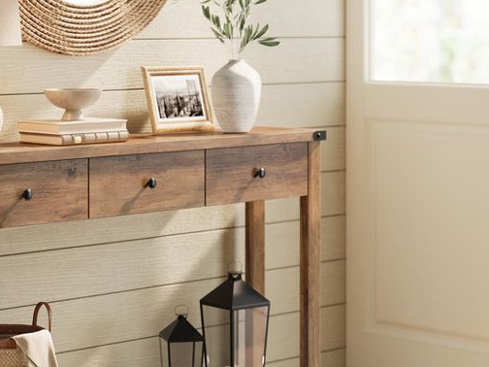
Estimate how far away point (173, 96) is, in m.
5.95
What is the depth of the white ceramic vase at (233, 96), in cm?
579.3
